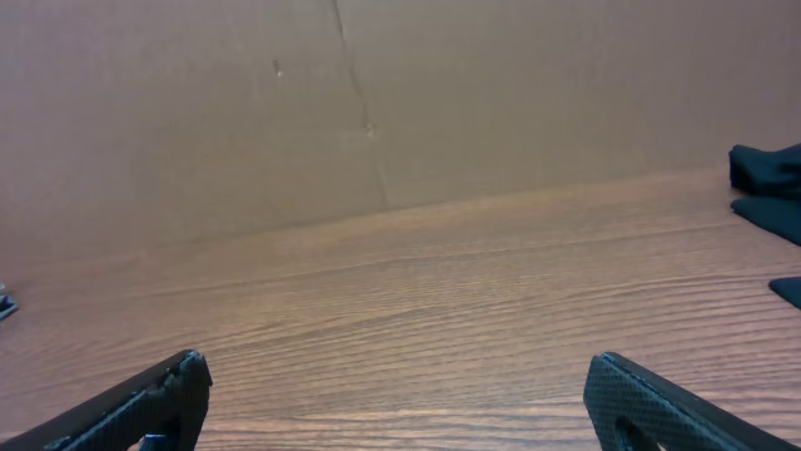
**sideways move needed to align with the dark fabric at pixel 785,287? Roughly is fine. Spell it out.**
thirty-two centimetres to the right

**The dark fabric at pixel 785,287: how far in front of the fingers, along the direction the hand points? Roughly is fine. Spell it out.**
twenty-one centimetres

